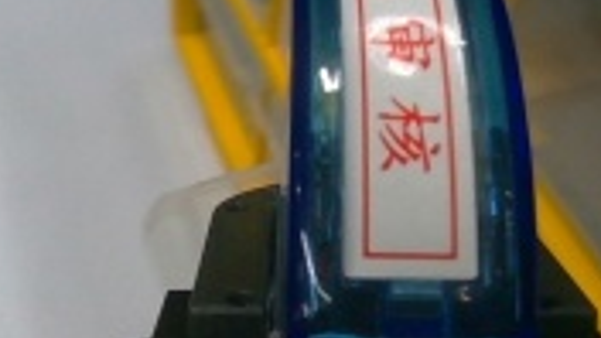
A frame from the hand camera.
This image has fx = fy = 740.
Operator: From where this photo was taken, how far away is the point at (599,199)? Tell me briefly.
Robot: 6.9 inches.
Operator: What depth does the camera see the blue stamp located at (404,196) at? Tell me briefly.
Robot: Around 2.6 inches.
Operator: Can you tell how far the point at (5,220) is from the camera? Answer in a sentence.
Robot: The camera is 16.3 inches from the point at (5,220).
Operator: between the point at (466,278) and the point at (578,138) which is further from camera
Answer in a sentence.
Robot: The point at (578,138) is the more distant one.
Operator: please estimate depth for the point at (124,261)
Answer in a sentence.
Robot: Its depth is about 16.1 inches.
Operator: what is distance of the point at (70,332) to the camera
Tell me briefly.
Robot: Somewhere near 14.9 inches.
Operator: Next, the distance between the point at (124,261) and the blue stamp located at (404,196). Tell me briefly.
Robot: About 14.2 inches apart.
